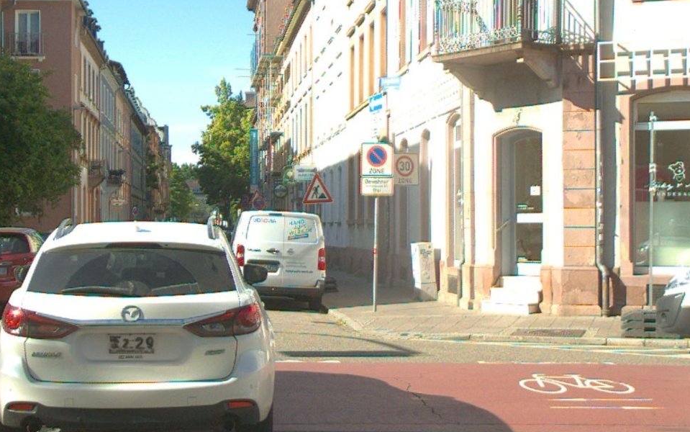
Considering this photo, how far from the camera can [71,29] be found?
57.6m

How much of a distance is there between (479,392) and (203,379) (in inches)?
170

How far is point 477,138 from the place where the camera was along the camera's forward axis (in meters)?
21.0

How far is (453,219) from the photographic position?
77.1ft

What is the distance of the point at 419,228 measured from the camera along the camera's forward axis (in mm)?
26680

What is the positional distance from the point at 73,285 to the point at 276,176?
5645cm

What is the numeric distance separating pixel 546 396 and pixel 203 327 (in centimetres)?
452

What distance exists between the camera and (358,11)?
121 ft

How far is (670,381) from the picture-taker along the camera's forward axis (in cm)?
1108

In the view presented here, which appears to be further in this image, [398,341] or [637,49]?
[637,49]

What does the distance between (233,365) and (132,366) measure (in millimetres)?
585

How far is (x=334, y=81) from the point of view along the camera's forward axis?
42822 mm

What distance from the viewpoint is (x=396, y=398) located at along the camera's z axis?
32.6 feet

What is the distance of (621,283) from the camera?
63.3 ft

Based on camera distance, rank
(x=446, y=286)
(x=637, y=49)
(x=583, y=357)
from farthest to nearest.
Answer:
(x=446, y=286), (x=637, y=49), (x=583, y=357)

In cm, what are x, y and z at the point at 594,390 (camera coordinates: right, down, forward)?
(218, 146, 1038)

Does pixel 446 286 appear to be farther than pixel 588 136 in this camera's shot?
Yes

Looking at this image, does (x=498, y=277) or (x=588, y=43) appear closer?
(x=588, y=43)

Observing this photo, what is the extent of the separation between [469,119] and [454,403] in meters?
12.0

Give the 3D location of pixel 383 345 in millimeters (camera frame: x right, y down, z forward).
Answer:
(494, 1581, 15035)

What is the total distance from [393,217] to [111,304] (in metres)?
23.3

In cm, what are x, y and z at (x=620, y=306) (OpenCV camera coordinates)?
(447, 140, 1928)

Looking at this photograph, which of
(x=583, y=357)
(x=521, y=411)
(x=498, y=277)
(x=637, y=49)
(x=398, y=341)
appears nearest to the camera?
(x=521, y=411)
